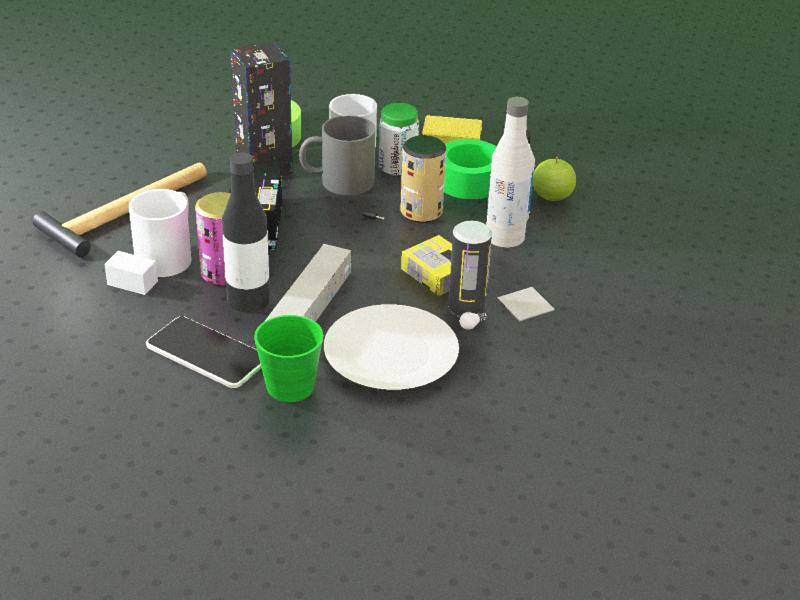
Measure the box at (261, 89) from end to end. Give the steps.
True size: about 18.7 cm
Edges: (259, 44), (265, 162)
Size in the image = sqrt((265 - 259)^2 + (162 - 44)^2) = 118 px
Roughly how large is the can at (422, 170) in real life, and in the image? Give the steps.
True size: about 13.4 cm
Edges: (421, 222), (424, 135)
Size in the image = sqrt((424 - 421)^2 + (222 - 135)^2) = 87 px
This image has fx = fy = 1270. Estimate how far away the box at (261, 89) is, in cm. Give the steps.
Depth = focal length * true size / size in the image = 1270 * 18.7 / 118 = 201.3 cm
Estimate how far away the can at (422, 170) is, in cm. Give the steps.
Depth = focal length * true size / size in the image = 1270 * 13.4 / 87 = 195.6 cm
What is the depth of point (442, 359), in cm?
168.1
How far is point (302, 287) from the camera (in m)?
1.752
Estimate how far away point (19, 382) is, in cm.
163.6
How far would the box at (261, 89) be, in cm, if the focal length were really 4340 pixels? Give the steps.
Depth = focal length * true size / size in the image = 4340 * 18.7 / 118 = 687.8 cm
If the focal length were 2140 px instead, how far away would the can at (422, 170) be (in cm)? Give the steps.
Depth = focal length * true size / size in the image = 2140 * 13.4 / 87 = 329.6 cm
